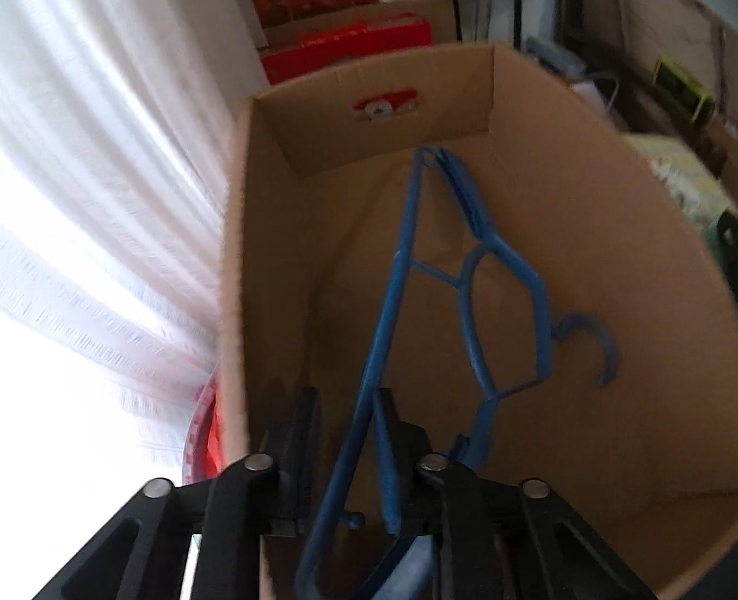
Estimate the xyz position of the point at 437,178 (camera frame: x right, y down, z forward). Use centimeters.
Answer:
(6.5, -11.4, 29.6)

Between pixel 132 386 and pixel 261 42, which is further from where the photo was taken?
pixel 261 42

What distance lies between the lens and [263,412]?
125 mm

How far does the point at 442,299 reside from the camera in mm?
239

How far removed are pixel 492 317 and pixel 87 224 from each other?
0.330 m

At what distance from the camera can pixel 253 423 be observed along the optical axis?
0.377ft

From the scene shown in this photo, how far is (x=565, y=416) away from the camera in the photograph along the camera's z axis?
0.187 m

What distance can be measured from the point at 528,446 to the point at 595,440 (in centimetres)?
5.2

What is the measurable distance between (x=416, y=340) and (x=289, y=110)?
221mm

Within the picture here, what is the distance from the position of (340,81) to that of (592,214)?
0.228 m

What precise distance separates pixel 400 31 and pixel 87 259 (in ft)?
1.788

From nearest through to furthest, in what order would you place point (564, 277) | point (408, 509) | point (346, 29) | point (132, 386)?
1. point (408, 509)
2. point (564, 277)
3. point (132, 386)
4. point (346, 29)

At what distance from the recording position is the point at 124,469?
25.3 cm

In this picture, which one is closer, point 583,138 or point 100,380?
point 583,138

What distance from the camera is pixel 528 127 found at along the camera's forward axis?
242 millimetres

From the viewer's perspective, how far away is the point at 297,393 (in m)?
0.169

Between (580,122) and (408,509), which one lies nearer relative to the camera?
(408,509)

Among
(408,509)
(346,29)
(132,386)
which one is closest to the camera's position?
(408,509)

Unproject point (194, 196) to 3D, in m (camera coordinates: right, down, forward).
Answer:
(-0.155, -0.096, 0.264)

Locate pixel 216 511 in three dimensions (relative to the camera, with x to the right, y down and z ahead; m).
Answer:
(-0.032, 0.046, 0.056)

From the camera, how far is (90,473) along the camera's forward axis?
0.204 meters

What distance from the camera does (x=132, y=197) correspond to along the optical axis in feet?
0.702

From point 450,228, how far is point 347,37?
0.403 meters
